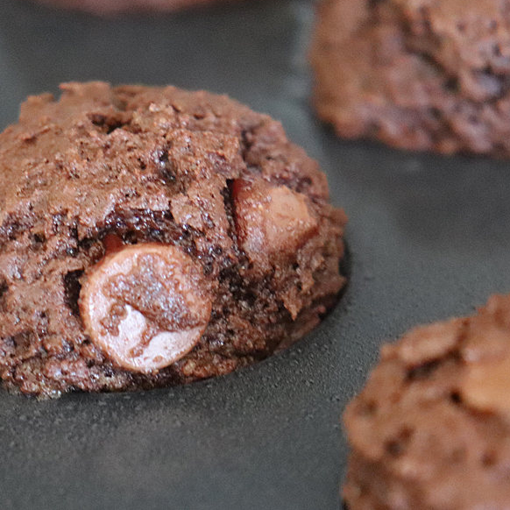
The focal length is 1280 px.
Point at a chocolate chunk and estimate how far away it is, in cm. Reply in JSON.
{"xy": [145, 307], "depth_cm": 18.7}
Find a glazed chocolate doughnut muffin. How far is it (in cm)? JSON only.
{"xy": [123, 244], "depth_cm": 18.9}
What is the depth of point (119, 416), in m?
0.19
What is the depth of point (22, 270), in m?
0.19
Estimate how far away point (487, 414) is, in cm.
15.3
